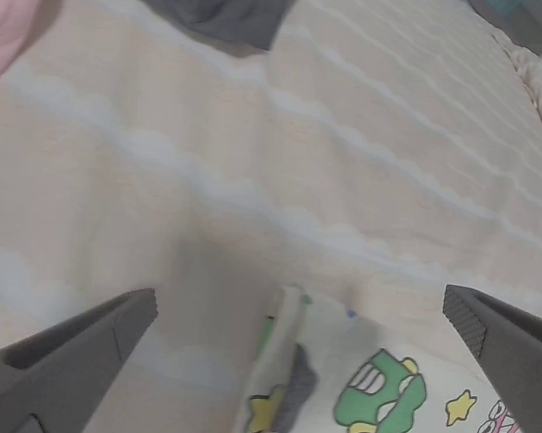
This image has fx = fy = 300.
**Estimate the distance from the camera to pixel (75, 150). In cm, please. Reply in plain English.**
The range from the camera to pixel (75, 150) is 11.6 cm.

**quick q: pixel (377, 222) farther from cam than pixel (266, 310)?**
yes

**hey which is further back, pixel (97, 231) or pixel (268, 266)
Reply in plain English.**
Looking at pixel (97, 231) and pixel (268, 266), the one further back is pixel (268, 266).

**What's the spatial distance between pixel (97, 231) and pixel (268, 266) (cm)? Reply in plain English.**
Measured in 3D, the distance from pixel (97, 231) to pixel (268, 266) is 7.3 cm.

**What distance separates pixel (186, 166) from the camera (cm)? Reply in plain English.**
In camera coordinates, pixel (186, 166) has a depth of 13.7 cm.

**Find the distance between pixel (76, 79) and the camera. In cm, please. Reply in plain English.**
The distance from the camera to pixel (76, 79) is 12.3 cm.

